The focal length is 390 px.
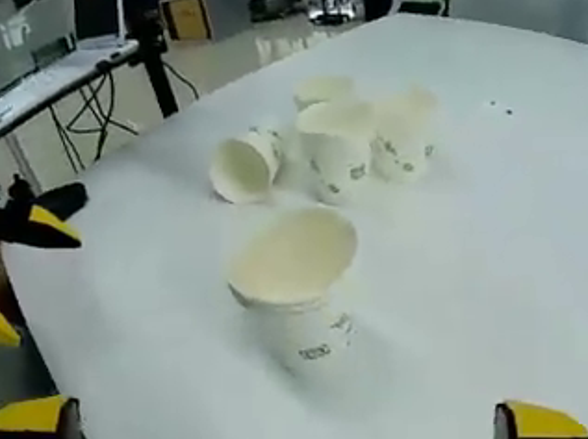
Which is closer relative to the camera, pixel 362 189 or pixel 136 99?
pixel 362 189

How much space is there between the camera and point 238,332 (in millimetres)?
286

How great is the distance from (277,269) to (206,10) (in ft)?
15.869

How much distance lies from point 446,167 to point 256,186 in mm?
206

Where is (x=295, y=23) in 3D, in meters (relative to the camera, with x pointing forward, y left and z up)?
(4.603, -0.036, 2.545)

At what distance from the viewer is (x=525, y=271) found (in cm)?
27.8

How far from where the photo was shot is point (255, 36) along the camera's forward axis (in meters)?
4.329

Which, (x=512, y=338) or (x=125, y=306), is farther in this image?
(x=125, y=306)

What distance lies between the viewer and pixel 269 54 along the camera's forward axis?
354.3 cm

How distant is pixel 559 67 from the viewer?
1.983 feet

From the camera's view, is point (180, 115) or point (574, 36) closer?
point (180, 115)

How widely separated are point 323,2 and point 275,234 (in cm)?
505.4

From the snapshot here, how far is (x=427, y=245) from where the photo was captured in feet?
1.055

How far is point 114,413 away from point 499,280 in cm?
31.2

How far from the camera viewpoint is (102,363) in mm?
277

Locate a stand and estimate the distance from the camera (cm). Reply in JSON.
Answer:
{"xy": [160, 76], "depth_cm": 70.0}

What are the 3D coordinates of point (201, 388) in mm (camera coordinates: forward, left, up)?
(252, 65, -119)

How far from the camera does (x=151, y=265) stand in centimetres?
36.0
